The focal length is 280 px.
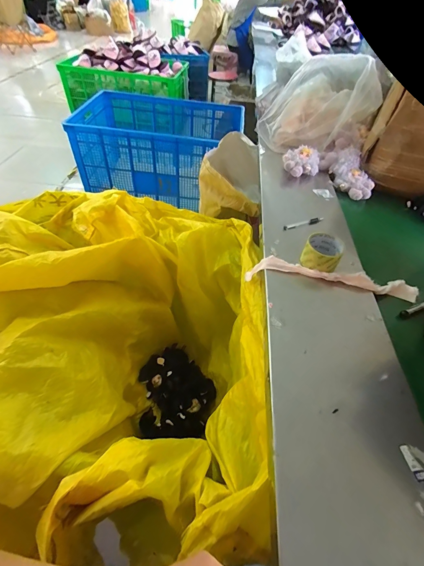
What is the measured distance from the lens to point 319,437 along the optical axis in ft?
1.373

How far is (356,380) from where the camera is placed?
0.481m

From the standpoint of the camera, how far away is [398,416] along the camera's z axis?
447 mm

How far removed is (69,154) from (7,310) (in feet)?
6.287

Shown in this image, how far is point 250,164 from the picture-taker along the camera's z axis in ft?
4.260

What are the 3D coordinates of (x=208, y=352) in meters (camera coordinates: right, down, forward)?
(-0.014, 0.237, 0.959)

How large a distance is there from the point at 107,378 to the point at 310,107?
1090mm

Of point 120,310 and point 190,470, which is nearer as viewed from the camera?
point 190,470

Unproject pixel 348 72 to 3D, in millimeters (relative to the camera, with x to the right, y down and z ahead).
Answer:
(468, -719, 959)

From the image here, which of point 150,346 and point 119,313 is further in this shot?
point 150,346

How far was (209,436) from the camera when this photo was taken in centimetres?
61.9

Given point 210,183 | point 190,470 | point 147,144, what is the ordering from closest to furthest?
1. point 190,470
2. point 210,183
3. point 147,144

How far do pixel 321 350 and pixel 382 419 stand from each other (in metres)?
0.136

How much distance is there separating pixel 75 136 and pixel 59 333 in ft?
4.510

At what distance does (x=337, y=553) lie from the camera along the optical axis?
13.53 inches

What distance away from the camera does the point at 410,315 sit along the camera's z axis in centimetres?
62.3

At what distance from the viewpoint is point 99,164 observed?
173.4 cm

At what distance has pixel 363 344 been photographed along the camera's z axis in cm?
53.4

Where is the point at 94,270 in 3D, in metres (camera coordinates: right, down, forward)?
(-0.336, -0.035, 0.805)

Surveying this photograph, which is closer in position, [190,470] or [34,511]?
[190,470]

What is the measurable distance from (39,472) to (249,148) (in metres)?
1.304

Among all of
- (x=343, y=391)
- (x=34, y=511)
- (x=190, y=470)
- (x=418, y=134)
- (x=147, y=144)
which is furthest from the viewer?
(x=147, y=144)

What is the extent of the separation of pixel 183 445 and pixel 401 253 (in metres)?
1.008
